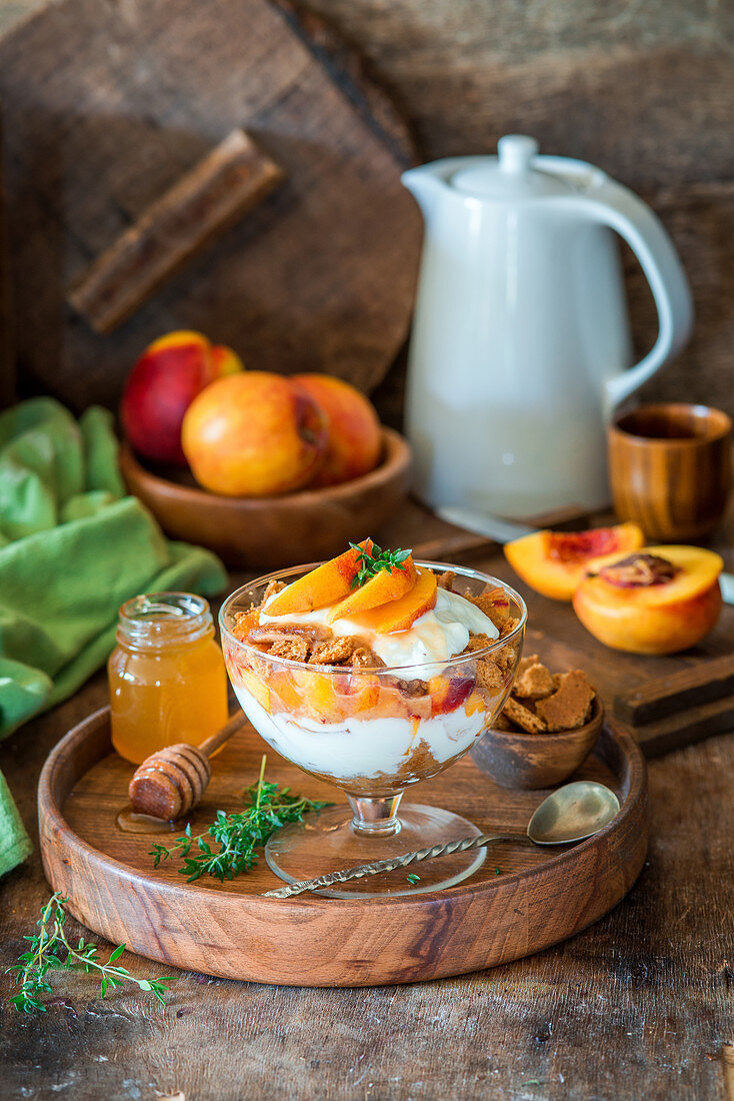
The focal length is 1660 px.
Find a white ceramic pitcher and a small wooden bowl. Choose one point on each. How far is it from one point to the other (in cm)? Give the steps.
White ceramic pitcher: at (528, 326), depth ≈ 117.3 cm
Small wooden bowl: at (274, 515), depth ≈ 109.5 cm
Offset in the image plane ≈ 22.2 cm
Depth offset = 117.3 − 109.5 = 7.8 cm
Total distance = √(offset in the image plane² + depth offset²) = √(22.2² + 7.8²) = 23.5 cm
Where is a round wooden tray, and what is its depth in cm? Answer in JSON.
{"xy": [311, 920], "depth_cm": 69.8}
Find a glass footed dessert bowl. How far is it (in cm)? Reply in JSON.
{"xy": [374, 703], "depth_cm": 69.6}
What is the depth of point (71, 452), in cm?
114.9
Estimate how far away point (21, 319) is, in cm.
128.2
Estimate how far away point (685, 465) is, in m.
1.108
